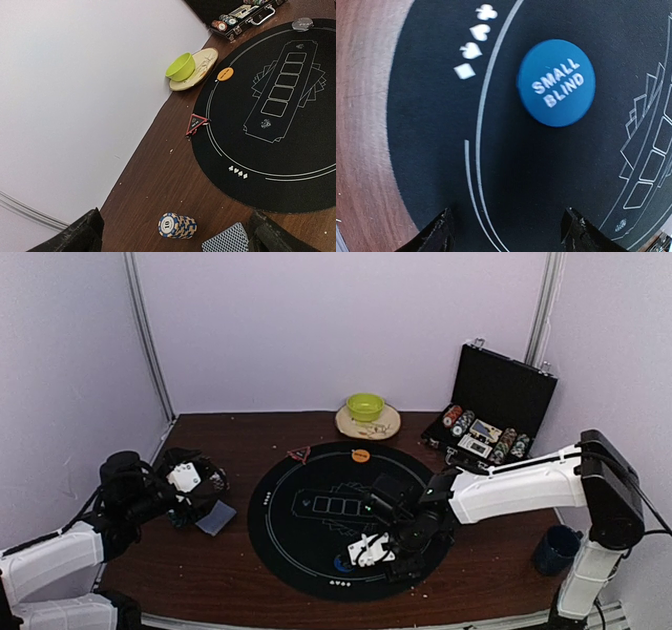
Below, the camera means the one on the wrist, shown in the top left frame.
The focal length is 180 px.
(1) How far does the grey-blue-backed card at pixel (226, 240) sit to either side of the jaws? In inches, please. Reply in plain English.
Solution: The lateral move that lines the hand up with the grey-blue-backed card at pixel (226, 240) is 2.9 in right.
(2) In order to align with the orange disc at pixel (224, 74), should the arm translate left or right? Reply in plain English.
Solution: The orange disc at pixel (224, 74) is positioned to the gripper's right.
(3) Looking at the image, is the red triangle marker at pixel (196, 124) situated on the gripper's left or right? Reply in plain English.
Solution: To line up with the red triangle marker at pixel (196, 124), the gripper must shift right.
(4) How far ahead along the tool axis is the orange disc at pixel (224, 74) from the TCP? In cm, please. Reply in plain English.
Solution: Projected onto the approach axis, the distance from the fingertips to the orange disc at pixel (224, 74) comes to 40.4 cm.
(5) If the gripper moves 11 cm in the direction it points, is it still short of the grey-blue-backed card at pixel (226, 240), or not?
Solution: no
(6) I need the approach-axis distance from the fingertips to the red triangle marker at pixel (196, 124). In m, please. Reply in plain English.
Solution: Along where the gripper points, the separation between its tips and the red triangle marker at pixel (196, 124) is 0.309 m.
